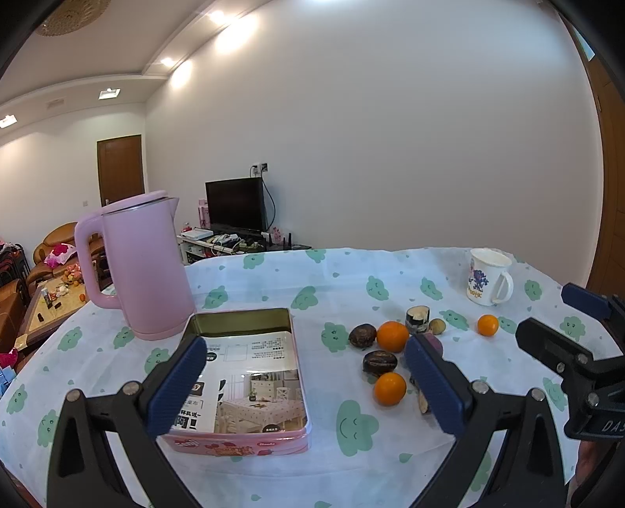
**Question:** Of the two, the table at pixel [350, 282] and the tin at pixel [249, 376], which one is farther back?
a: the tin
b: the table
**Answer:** b

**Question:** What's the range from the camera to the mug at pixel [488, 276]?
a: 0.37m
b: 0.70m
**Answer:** a

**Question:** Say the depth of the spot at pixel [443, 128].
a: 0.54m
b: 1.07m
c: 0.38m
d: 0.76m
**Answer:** b

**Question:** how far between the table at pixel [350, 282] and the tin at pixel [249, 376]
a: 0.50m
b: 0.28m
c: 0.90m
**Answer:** b

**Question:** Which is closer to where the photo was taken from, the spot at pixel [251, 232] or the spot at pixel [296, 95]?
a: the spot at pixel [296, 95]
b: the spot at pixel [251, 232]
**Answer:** a

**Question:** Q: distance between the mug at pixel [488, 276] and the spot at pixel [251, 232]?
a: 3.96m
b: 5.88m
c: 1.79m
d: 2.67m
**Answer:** c

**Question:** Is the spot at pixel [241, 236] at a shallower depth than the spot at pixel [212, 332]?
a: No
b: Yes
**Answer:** a

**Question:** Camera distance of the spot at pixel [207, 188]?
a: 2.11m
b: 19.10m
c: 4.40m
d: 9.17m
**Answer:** a

